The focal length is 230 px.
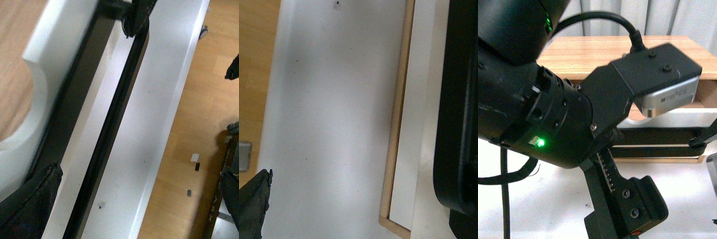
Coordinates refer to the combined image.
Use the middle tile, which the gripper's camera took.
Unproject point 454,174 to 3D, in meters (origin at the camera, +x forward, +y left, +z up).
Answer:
(0.098, -0.039, -0.023)

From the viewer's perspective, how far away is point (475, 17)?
10.2cm

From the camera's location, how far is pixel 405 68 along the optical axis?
0.321 meters

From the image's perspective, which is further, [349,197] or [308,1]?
[349,197]

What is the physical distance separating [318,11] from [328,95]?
9.4 cm

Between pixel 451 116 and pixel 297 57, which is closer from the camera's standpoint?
pixel 451 116

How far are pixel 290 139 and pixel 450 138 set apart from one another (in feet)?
0.575

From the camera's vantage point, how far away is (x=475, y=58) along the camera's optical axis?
101 millimetres

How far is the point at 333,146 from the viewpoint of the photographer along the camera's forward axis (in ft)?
0.884

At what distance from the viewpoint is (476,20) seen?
0.334 ft

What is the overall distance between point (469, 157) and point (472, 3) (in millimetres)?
65

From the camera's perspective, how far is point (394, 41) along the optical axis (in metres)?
0.327

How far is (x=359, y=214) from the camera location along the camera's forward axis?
0.969ft

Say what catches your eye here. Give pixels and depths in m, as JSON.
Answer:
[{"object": "table", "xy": [337, 92], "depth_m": 0.272}, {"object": "black handle", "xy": [465, 92], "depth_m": 0.099}]

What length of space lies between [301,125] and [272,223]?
0.341 ft

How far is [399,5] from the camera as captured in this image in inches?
13.07

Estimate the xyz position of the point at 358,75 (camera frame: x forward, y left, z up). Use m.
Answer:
(0.290, 0.000, 0.054)

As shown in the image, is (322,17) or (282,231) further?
(322,17)
